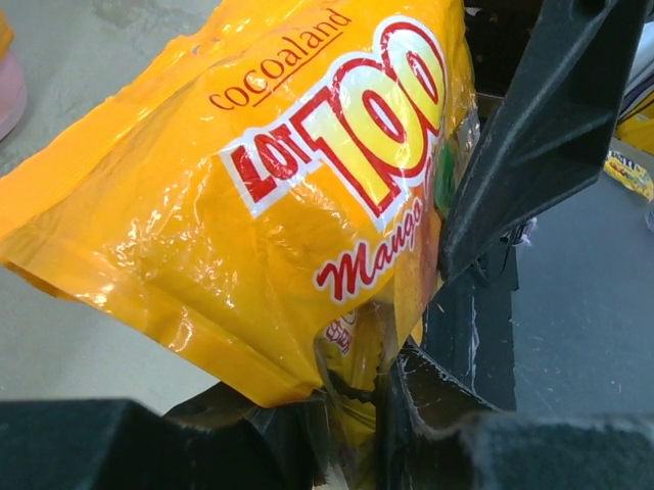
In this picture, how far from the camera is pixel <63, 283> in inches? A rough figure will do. 3 inches
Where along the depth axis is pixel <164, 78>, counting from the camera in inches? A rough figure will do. 4 inches
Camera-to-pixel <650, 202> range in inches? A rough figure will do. 27 inches
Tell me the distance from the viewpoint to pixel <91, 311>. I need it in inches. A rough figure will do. 14 inches
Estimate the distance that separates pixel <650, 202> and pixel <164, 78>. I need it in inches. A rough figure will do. 32 inches
